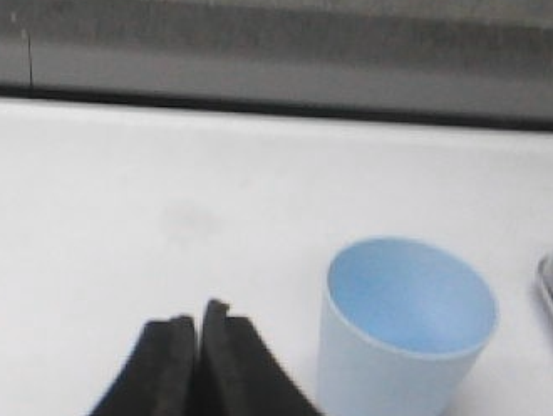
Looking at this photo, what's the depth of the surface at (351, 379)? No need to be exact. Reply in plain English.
The camera is 15 inches from the surface at (351, 379).
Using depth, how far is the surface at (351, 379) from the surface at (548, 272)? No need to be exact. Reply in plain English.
About 6 inches.
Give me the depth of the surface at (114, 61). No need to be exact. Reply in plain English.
Its depth is about 23 inches.
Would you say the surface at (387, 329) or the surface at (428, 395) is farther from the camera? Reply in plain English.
The surface at (387, 329) is farther.
